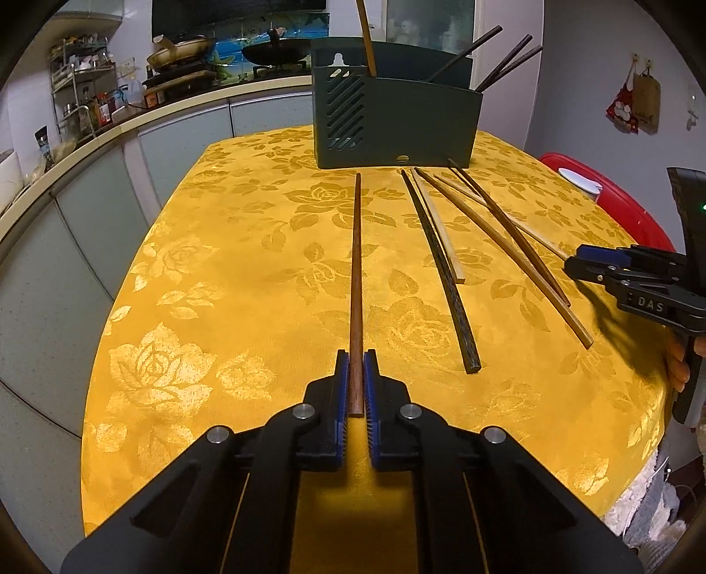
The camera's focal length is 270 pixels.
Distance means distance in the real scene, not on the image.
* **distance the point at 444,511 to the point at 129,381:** 16.7cm.
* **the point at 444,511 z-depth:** 3.8cm.
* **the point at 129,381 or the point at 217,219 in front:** The point at 129,381.
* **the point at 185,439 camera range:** 9.8cm.
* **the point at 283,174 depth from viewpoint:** 29.3cm.
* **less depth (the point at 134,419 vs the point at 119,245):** The point at 134,419.
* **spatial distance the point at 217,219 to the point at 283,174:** 10.6cm.
